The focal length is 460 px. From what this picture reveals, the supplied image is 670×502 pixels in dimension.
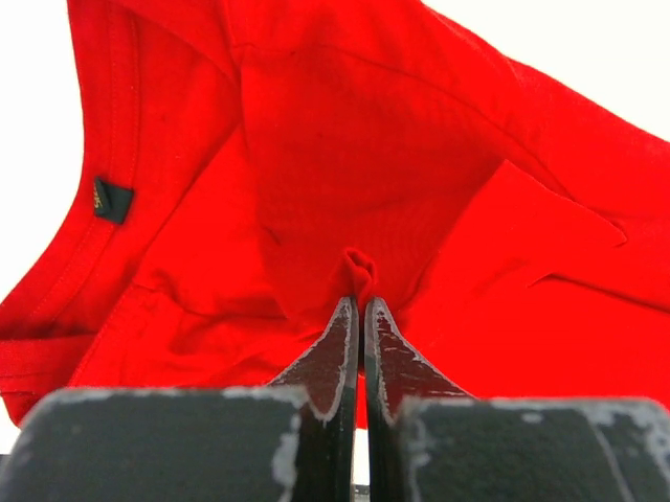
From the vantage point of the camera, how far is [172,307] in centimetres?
22.0

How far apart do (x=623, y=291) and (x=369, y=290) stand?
23.0 centimetres

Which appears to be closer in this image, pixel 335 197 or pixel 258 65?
pixel 258 65

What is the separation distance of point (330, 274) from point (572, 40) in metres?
0.184

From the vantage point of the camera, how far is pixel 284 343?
23.6 cm

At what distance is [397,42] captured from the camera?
20.8cm

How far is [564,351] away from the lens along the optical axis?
0.295 metres

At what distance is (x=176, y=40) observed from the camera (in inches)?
7.86

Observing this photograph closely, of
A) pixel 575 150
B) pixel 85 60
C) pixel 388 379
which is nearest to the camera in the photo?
pixel 388 379

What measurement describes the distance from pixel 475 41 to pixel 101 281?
0.701 ft

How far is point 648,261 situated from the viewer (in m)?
0.280

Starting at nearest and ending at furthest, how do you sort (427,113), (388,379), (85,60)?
(388,379) → (85,60) → (427,113)

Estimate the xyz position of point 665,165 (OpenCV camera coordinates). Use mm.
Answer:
(200, -52, 258)

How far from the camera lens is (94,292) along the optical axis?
21.9cm

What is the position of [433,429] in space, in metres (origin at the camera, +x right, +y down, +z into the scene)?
(0.007, 0.013, 0.031)

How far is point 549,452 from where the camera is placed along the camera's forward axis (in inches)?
1.17

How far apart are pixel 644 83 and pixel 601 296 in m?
0.136

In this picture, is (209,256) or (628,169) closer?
(209,256)

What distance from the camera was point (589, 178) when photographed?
0.832 feet

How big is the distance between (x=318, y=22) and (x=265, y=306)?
13.6 cm

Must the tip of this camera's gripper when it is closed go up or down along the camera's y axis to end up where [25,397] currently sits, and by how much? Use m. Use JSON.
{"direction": "down", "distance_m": 0.047}

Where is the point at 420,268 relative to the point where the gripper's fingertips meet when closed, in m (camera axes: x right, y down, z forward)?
(0.035, -0.010, 0.084)

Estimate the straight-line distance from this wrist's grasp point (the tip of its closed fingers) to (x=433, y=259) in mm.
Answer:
95

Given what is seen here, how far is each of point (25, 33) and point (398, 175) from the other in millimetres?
169

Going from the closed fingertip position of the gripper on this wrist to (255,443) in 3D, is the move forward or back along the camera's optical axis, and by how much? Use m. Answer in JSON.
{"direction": "back", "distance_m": 0.117}

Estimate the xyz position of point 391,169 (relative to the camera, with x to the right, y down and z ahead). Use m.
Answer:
(0.029, -0.041, 0.228)

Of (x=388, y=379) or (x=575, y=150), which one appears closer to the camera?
(x=388, y=379)
